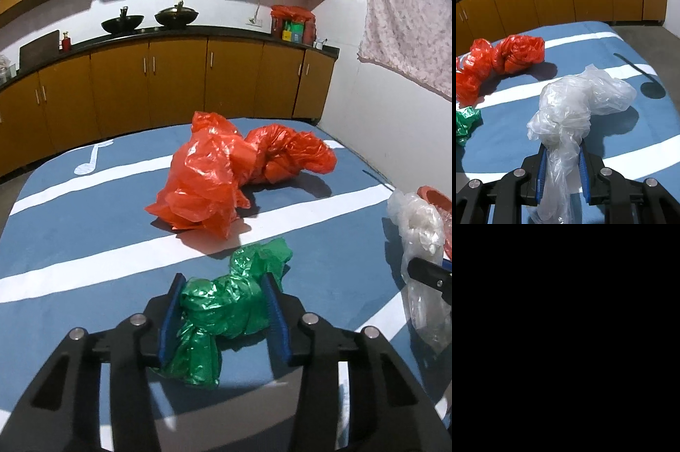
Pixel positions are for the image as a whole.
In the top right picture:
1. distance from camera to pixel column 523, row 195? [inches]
about 2.5 inches
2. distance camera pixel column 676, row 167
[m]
about 0.115 meters
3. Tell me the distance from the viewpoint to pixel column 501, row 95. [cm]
about 21.2 centimeters
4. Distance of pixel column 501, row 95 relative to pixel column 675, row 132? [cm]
about 23.8 centimeters
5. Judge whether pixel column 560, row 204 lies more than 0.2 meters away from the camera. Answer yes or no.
no
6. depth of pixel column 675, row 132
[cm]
about 13.7 centimeters
